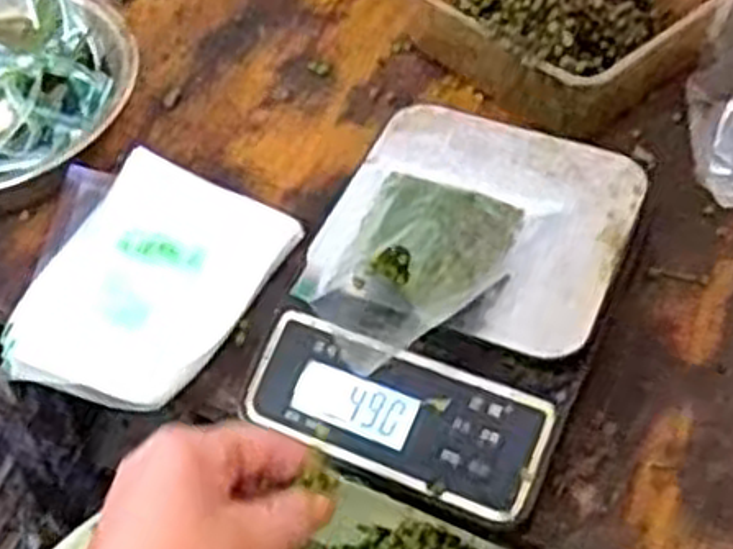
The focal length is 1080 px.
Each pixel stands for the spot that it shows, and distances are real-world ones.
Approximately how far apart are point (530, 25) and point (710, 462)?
26.6cm

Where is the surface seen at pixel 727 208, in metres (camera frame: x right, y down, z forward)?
(0.204, -0.037, 0.621)

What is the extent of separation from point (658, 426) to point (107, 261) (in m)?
0.304

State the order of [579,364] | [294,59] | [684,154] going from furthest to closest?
[294,59]
[684,154]
[579,364]

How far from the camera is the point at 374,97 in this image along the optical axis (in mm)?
690

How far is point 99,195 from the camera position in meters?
0.616

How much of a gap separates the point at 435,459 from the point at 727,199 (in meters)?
0.245

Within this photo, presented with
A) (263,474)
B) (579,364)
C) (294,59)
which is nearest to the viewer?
(263,474)

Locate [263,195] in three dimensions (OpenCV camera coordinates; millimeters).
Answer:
(-62, -47, 645)

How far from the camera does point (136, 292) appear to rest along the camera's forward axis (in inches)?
22.98

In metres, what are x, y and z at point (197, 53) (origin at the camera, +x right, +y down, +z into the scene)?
(-0.114, -0.150, 0.725)

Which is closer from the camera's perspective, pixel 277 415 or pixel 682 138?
pixel 277 415

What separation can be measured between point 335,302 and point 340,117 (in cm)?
23.9

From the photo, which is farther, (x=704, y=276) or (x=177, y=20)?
(x=177, y=20)

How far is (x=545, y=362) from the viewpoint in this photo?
511 millimetres

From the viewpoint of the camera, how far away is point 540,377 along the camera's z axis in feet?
1.671

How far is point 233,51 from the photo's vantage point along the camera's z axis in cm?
72.7

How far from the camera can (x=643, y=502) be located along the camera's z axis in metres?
0.508

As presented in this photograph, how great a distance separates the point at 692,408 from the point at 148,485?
0.285 m

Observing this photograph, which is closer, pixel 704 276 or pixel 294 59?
pixel 704 276

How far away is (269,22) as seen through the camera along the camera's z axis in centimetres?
74.5

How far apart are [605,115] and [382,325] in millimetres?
246

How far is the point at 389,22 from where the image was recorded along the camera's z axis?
0.731 meters
